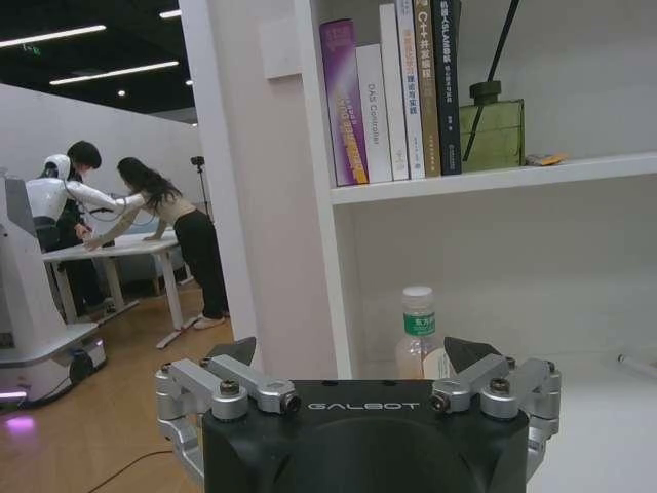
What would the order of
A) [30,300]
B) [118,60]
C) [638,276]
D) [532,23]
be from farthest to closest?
[118,60] > [30,300] > [638,276] > [532,23]

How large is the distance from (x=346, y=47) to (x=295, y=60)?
8.51 inches

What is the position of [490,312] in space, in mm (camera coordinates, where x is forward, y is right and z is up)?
(730, 288, -111)

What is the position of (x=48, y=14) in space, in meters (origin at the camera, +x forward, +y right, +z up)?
(5.222, -3.676, 3.081)

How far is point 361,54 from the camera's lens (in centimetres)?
50.0

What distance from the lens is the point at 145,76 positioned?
5.828m

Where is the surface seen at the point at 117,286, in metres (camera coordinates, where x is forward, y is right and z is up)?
(3.763, -1.999, -0.324)

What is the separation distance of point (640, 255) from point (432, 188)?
46.1 centimetres

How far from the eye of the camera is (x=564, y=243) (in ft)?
2.256

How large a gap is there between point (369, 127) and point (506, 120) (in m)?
0.193

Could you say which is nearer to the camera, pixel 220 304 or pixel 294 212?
pixel 294 212

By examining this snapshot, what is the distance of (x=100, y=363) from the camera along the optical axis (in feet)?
8.889

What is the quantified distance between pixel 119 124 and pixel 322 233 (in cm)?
499.1

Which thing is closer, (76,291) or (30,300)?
(30,300)

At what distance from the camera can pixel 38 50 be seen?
5.738 m

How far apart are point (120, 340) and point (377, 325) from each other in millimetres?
3049

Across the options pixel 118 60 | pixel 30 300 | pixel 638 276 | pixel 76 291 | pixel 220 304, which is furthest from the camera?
pixel 118 60

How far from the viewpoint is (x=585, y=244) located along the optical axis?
26.89 inches

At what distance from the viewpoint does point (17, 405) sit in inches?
90.39

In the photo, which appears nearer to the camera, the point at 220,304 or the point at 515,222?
the point at 515,222

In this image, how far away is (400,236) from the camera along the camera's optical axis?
0.725 meters

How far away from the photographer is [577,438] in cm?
52.0

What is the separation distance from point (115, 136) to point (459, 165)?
16.199 feet
